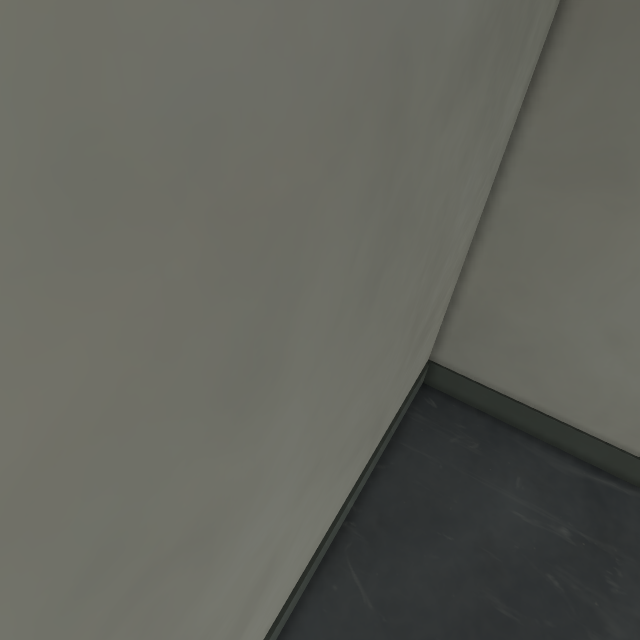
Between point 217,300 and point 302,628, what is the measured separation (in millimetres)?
1169

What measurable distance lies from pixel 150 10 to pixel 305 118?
0.428 ft

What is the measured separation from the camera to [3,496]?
197 mm

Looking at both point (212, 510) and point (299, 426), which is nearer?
point (212, 510)

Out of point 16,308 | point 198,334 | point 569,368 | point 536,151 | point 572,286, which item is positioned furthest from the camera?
point 569,368

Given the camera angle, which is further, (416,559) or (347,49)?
(416,559)

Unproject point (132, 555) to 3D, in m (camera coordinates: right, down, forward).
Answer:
(-0.135, 0.169, 0.321)

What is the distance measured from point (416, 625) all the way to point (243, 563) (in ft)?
2.68

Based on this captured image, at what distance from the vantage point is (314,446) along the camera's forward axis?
26.38 inches

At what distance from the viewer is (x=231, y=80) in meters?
0.21

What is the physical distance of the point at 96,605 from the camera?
307mm

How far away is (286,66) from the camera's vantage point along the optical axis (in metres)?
0.24

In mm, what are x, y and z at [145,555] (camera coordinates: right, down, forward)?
(-132, 179, 339)

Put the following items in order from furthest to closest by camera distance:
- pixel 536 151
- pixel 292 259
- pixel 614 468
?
1. pixel 614 468
2. pixel 536 151
3. pixel 292 259

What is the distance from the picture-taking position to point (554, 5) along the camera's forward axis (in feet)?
2.94

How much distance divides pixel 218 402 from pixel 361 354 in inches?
14.83

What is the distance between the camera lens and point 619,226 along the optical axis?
1.10 metres

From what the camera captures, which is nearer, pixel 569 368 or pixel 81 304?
pixel 81 304

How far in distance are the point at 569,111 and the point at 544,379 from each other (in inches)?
32.41

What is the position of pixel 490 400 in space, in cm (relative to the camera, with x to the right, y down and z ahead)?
(62.0, 29.3, 162.7)

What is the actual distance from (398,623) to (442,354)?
2.796 ft

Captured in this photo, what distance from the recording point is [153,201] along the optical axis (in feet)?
0.66

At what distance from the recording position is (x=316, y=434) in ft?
2.13
